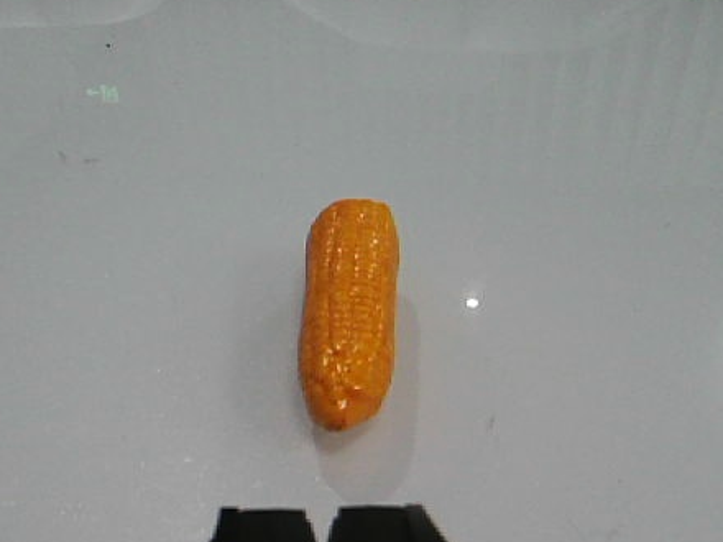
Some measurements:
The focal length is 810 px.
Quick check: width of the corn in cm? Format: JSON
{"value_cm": 4}
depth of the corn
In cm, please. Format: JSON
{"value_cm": 31}
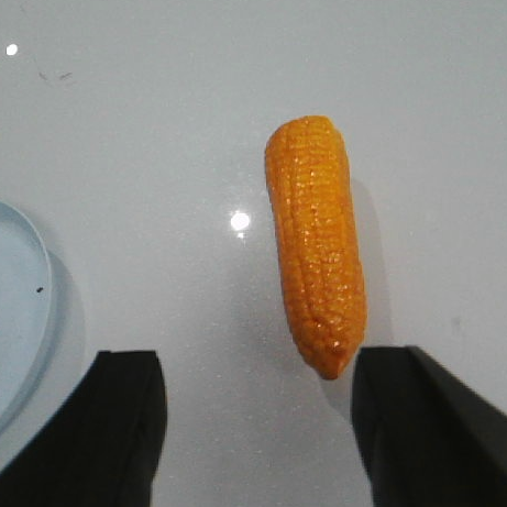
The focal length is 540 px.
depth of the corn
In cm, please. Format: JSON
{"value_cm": 27}
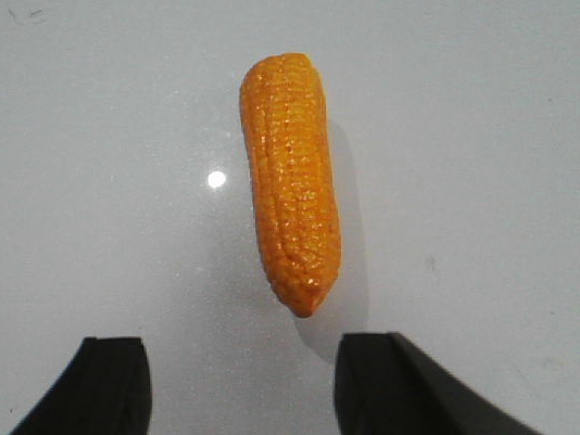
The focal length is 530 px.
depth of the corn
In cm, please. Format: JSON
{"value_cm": 26}
